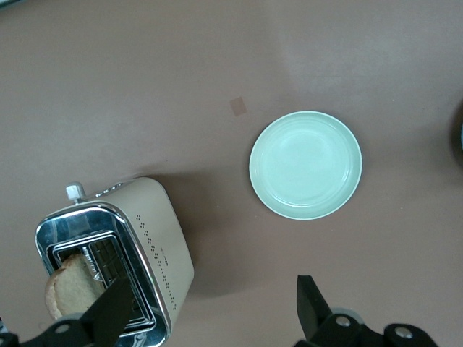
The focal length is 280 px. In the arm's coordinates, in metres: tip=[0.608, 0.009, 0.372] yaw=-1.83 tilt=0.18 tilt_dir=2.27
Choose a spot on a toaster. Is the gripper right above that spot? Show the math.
Toaster: pixel (124, 227)
Going straight down, the gripper lands at: (248, 163)
Gap right in the image: about -0.161 m
Gap up in the image: about -0.055 m
Image right, in the arm's axes = (cos(yaw), sin(yaw)) = (cos(-1.83), sin(-1.83)) = (-0.256, -0.967)
Image up, in the arm's axes = (-sin(yaw), cos(yaw)) = (0.967, -0.256)
Move = gap right * image right + gap up * image up = -0.161 * (-0.256, -0.967) + (-0.055) * (0.967, -0.256) = (-0.012, 0.170) m
Goal = tip + move = (0.608, 0.009) + (-0.012, 0.170) = (0.596, 0.179) m
Length of the move = sqrt((-0.012)^2 + 0.170^2) = 0.170 m
Lined up (within 0.02 m)? 0.170 >= 0.02, so no
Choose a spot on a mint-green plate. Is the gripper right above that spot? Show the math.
Mint-green plate: pixel (306, 160)
Going straight down, the gripper lands at: (248, 163)
Gap right in the image: about 0.106 m
Gap up in the image: about 0.006 m
Image right, in the arm's axes = (cos(yaw), sin(yaw)) = (cos(-1.83), sin(-1.83)) = (-0.256, -0.967)
Image up, in the arm's axes = (-sin(yaw), cos(yaw)) = (0.967, -0.256)
Move = gap right * image right + gap up * image up = 0.106 * (-0.256, -0.967) + 0.006 * (0.967, -0.256) = (-0.021, -0.104) m
Goal = tip + move = (0.608, 0.009) + (-0.021, -0.104) = (0.587, -0.095) m
Length of the move = sqrt((-0.021)^2 + (-0.104)^2) = 0.106 m
Lined up (within 0.02 m)? 0.106 >= 0.02, so no
